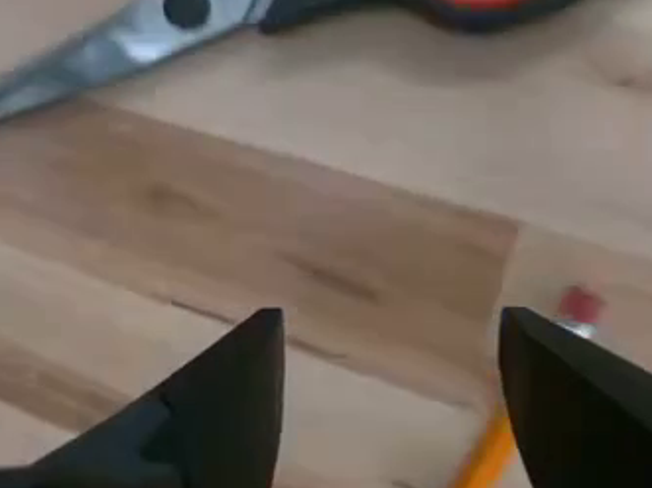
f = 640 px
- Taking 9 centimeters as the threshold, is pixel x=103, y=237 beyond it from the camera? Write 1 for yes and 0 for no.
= 1
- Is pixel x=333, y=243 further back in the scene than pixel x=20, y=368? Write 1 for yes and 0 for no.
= 0
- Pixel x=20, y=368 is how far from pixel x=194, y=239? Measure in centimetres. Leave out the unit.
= 6.4
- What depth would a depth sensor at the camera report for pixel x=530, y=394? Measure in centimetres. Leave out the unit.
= 9.2
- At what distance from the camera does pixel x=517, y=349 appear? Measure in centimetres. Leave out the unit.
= 9.6
